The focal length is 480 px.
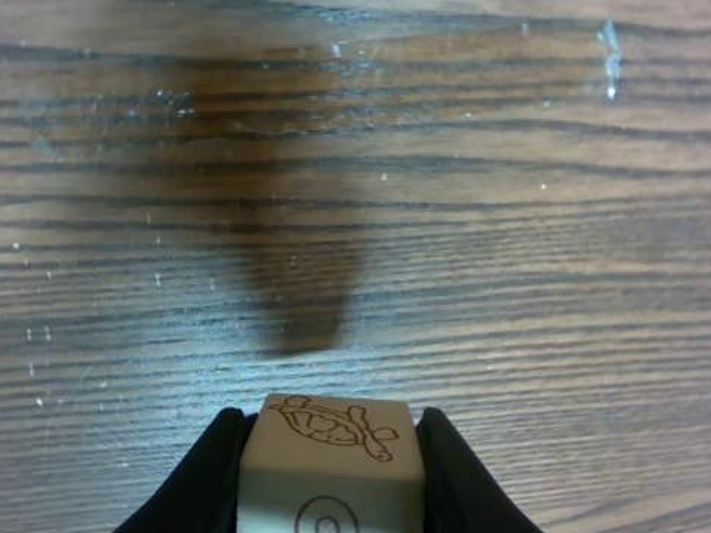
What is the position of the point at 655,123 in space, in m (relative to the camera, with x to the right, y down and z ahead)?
(0.073, -0.035, 0.123)

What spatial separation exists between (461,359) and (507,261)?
0.102 ft

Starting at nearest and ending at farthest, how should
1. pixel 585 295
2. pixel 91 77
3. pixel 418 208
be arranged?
pixel 91 77 → pixel 418 208 → pixel 585 295

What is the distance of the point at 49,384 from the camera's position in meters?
0.12

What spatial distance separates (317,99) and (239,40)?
0.02 metres

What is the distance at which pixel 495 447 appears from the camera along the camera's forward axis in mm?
156

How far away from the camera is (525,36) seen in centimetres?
10.9

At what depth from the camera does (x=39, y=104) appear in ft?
0.31

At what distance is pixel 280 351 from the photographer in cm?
12.7

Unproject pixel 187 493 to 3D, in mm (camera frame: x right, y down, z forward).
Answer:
(-22, 29, 60)

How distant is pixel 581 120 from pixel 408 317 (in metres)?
0.06

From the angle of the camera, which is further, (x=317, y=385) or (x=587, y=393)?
(x=587, y=393)

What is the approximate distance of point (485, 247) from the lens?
0.418ft

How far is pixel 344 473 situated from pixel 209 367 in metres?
0.06

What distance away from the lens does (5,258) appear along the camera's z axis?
10.4cm

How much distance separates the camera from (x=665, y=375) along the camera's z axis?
0.16m

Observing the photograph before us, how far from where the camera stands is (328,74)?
0.340 ft

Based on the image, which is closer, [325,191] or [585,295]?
[325,191]

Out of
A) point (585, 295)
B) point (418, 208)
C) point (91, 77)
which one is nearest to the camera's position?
point (91, 77)

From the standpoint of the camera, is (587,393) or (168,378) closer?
(168,378)

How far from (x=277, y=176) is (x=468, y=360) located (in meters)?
0.08

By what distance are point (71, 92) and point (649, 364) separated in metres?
0.17

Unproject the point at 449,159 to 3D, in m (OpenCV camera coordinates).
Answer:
(0.022, -0.026, 0.116)
